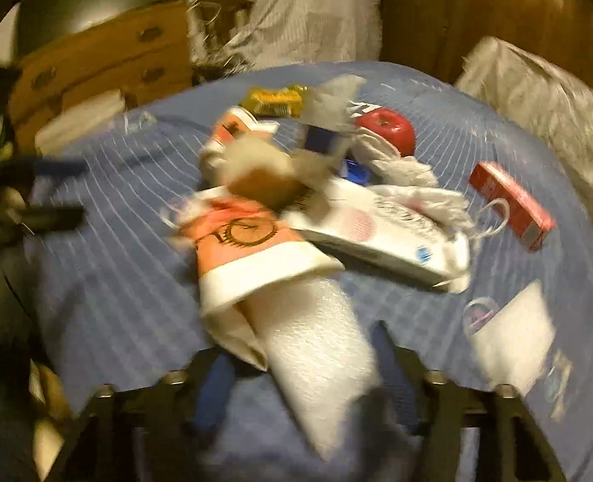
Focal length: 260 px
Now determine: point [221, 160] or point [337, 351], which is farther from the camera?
point [221, 160]
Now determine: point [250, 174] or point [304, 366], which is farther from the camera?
point [250, 174]
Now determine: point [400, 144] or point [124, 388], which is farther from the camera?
point [400, 144]
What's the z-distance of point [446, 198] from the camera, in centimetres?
19.7 cm
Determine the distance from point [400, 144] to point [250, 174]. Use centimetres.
18.5 cm
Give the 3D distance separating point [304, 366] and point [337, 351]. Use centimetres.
1.8 cm
